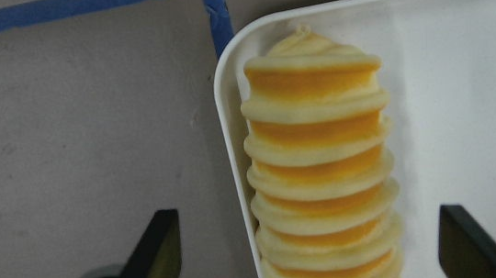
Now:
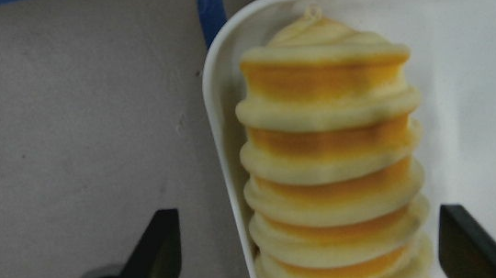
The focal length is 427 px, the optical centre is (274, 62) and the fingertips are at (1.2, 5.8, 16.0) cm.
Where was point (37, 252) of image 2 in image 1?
[71, 228]
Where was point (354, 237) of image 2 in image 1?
[336, 210]
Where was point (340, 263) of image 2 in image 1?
[324, 231]
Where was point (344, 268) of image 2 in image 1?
[328, 235]
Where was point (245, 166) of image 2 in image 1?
[248, 153]
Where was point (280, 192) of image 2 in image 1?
[276, 173]
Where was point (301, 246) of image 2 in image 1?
[293, 217]
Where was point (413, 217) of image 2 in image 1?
[384, 195]
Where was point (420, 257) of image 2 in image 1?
[391, 228]
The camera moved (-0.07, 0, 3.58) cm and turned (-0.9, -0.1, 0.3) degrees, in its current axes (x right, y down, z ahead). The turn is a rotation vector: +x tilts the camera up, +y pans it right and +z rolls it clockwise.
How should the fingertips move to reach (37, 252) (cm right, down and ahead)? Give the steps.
In image 1: (71, 228)
Lens distortion: small
With the camera's turn undone = (71, 228) rotated by (0.9, 0.1, -0.3) degrees = (74, 221)
Disparity in x = 74 - 37 = 37 px
Pixels from centre = 74 - 274 = -200 px
Depth = (focal length * move right - pixels from centre * move ahead) / disparity = (427 * (-0.07) - (-200) * 3.58) / 37 = (-29.89 - (-716)) / 37 = 686.11 / 37 = 18.5 cm
Right of the camera = (x - centre x) * depth / focal length = (37 - 274) * 18.5 / 427 = -10.3 cm
Down from the camera = (y - centre y) * depth / focal length = (252 - 62) * 18.5 / 427 = 8.2 cm
From the fingertips = (right, down, depth) - fingertips = (-10.3, 8.2, 18.5) - (1.2, 5.8, 16.0) = (-11.5, 2.4, 2.5) cm
Would closing now pinch that exact spot? no
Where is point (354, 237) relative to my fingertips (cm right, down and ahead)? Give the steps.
In image 1: (336, 210)
Lens distortion: small
With the camera's turn undone = (336, 210) rotated by (0.9, 0.1, -0.3) degrees = (337, 202)
Disparity in y = 202 - 237 = -35 px
Pixels from centre = 202 - 62 = 140 px
Depth = (focal length * move down - pixels from centre * move ahead) / disparity = (427 * 0 - 140 * 3.58) / (-35) = (0 - 501.2) / (-35) = -501.2 / (-35) = 14.3 cm
Right of the camera = (x - centre x) * depth / focal length = (354 - 274) * 14.3 / 427 = 2.7 cm
Down from the camera = (y - centre y) * depth / focal length = (237 - 62) * 14.3 / 427 = 5.9 cm
From the fingertips = (right, down, depth) - fingertips = (2.7, 5.9, 14.3) - (1.2, 5.8, 16.0) = (1.5, 0.1, -1.7) cm
Would closing now pinch that exact spot? yes
